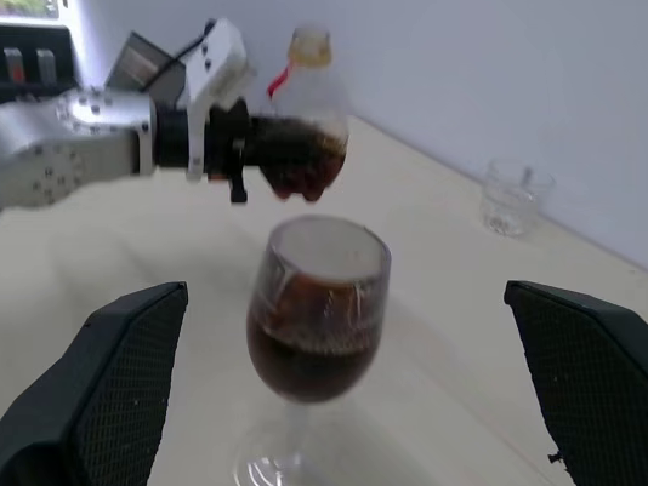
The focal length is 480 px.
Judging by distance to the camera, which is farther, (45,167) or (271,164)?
(271,164)

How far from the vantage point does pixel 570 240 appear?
0.645 meters

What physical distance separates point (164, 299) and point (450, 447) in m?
0.308

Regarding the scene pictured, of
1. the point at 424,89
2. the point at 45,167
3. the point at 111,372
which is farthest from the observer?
the point at 424,89

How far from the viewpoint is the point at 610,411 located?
73 millimetres

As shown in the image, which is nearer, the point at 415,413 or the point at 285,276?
the point at 285,276

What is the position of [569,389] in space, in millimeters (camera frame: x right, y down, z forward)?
(42, 25, 83)

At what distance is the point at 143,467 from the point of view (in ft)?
0.249

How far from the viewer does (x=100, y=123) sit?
12.15 inches

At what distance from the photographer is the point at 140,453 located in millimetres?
74

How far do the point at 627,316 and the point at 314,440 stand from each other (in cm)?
27.9

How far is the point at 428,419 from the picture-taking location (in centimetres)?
35.6

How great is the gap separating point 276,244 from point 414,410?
21.1 cm

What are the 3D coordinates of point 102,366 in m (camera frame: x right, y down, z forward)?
(-0.031, 0.017, 0.065)

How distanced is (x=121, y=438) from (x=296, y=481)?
0.844 feet

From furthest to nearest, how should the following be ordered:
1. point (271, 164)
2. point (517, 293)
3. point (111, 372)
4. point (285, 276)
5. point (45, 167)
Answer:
point (271, 164)
point (45, 167)
point (285, 276)
point (517, 293)
point (111, 372)

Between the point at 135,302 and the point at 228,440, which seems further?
the point at 228,440

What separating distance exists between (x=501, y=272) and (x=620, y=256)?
0.641 ft

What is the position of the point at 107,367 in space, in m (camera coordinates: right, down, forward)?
(-0.030, 0.018, 0.065)

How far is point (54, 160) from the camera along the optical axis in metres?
0.295

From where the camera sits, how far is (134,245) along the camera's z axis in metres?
0.471

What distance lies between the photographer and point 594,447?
0.077m

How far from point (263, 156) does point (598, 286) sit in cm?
42.4
